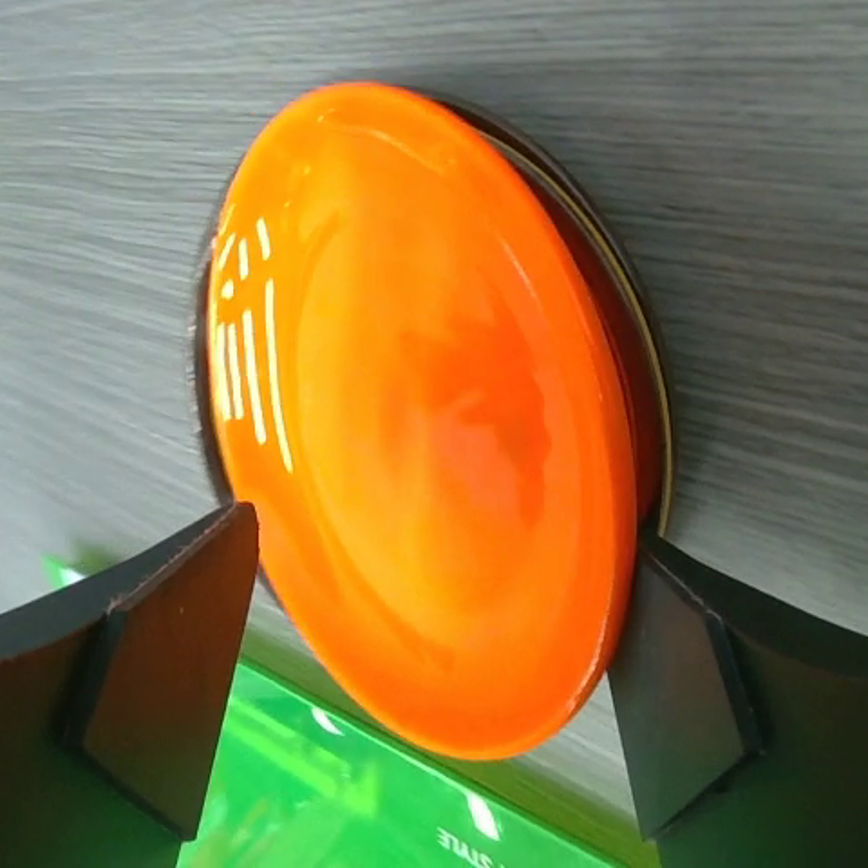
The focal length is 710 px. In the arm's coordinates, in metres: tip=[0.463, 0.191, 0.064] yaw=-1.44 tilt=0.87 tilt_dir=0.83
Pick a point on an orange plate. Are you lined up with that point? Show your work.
Orange plate: pixel (418, 389)
Spot straight below the gripper: (459, 499)
Offset right in the picture ≈ -0.012 m
Offset up in the picture ≈ 0.024 m
Picture right, in the arm's axes = (cos(yaw), sin(yaw)) = (cos(-1.44), sin(-1.44)) = (0.130, -0.991)
Picture up, in the arm's axes = (-sin(yaw), cos(yaw)) = (0.991, 0.130)
Move = offset right × picture right + offset up × picture up = -0.012 × (0.130, -0.991) + 0.024 × (0.991, 0.130) = (0.022, 0.015) m
New position = tip + move = (0.463, 0.191) + (0.022, 0.015) = (0.485, 0.206) m
Distance to move = √(0.022² + 0.015²) = 0.027 m
Lined up (within 0.02 m)? 0.027 ≥ 0.02, so no
